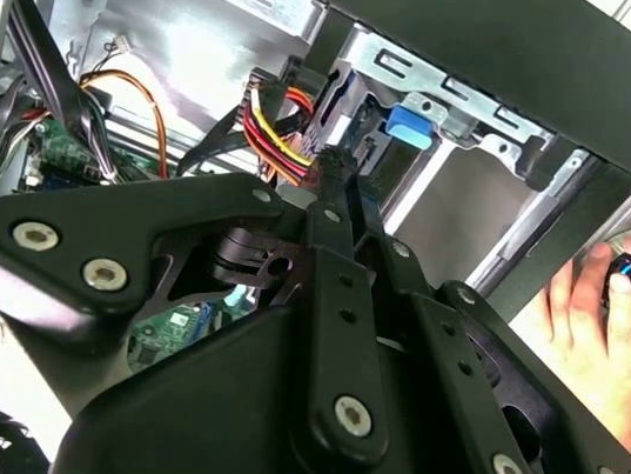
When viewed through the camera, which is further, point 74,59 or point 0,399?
point 74,59

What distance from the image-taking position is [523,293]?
0.196 meters

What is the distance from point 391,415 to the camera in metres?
0.077

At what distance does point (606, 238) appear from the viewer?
0.400 metres

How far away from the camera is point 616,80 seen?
0.149 m

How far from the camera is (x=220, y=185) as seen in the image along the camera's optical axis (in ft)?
0.349

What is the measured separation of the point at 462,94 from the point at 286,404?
121 mm

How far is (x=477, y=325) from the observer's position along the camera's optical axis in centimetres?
11.0

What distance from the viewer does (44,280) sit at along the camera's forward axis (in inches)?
2.47

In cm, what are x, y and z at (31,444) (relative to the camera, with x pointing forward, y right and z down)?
(34.8, -21.5, 15.6)

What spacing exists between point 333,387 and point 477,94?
0.121 meters

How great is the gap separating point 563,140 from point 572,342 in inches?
12.27

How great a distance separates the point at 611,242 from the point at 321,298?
399 mm

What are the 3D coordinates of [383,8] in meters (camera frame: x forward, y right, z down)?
(0.133, 0.020, -0.066)

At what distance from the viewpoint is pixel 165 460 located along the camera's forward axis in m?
0.056

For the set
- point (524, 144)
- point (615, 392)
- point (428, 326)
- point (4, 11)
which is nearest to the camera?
point (428, 326)

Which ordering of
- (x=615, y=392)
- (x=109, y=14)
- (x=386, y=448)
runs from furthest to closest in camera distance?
(x=615, y=392) → (x=109, y=14) → (x=386, y=448)

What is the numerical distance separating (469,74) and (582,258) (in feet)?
1.081

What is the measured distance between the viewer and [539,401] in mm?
97

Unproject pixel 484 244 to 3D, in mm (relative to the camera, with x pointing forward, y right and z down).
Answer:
(229, 82, 3)

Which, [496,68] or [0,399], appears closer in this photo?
[0,399]

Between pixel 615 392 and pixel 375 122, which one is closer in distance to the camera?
pixel 375 122
